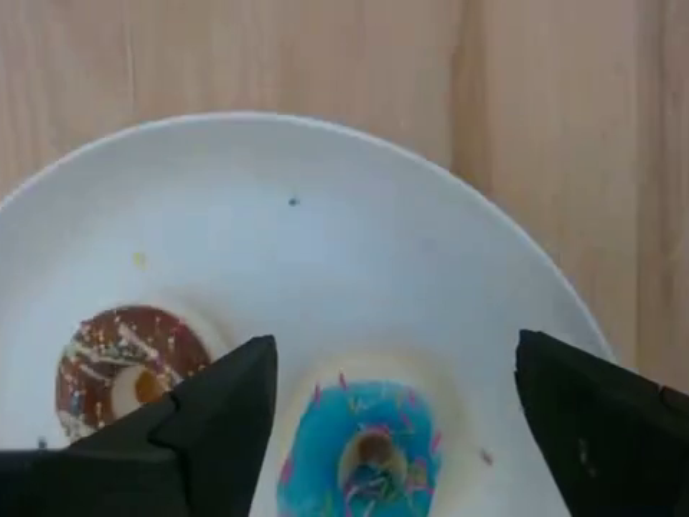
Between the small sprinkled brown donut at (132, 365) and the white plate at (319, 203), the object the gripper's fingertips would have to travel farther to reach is the small sprinkled brown donut.
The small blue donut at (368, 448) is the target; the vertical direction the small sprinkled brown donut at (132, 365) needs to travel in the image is down.
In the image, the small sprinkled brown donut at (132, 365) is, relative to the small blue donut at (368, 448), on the left.
